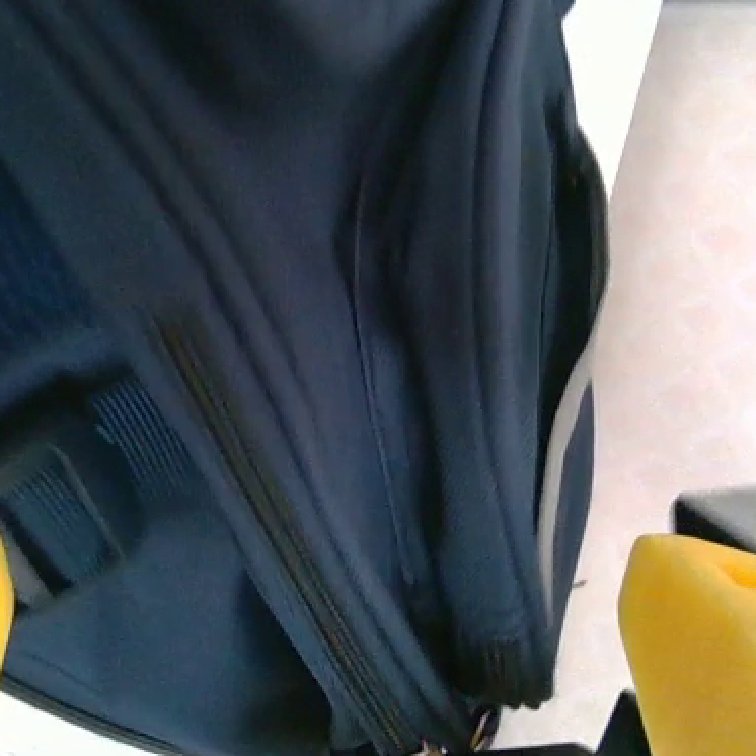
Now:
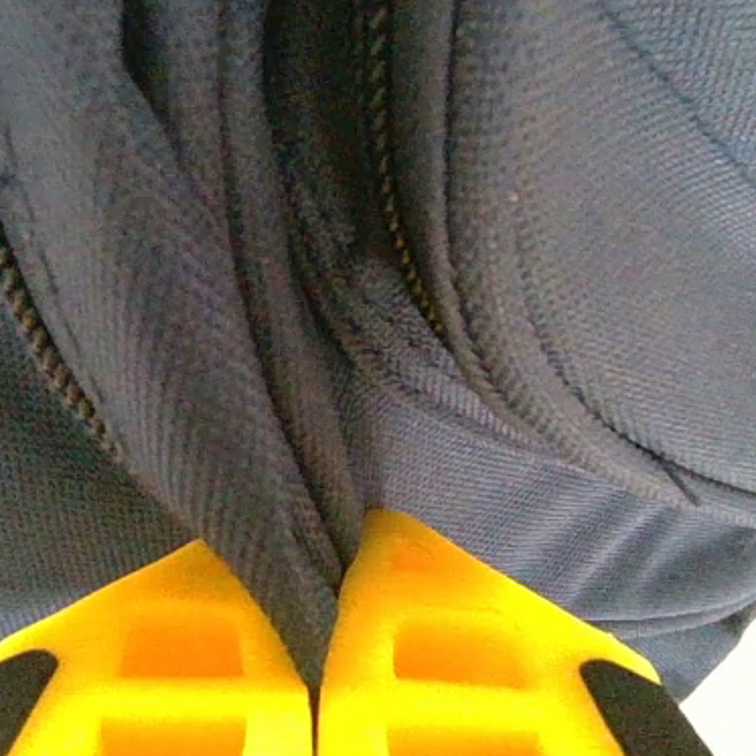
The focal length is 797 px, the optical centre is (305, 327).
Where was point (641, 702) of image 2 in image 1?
on the gripper
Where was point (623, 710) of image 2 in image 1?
on the gripper
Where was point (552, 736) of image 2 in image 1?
on the gripper
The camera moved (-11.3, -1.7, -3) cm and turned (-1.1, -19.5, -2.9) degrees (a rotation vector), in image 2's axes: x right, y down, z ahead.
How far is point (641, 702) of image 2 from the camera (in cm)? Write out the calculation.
Same point in image 1: it moves with the camera, so can't triangulate
Depth: about 5.8 cm
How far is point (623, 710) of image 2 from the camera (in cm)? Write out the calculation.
Same point in image 1: it moves with the camera, so can't triangulate
Depth: about 5.7 cm
